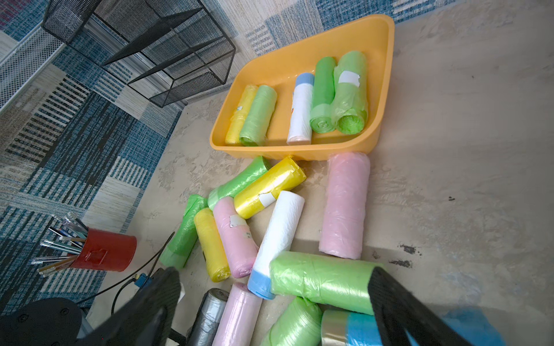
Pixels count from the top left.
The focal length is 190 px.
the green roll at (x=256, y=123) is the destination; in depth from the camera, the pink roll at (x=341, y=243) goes farther
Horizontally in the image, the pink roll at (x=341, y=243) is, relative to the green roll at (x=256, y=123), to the right.
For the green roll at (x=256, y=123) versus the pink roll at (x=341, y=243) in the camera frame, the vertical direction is up.
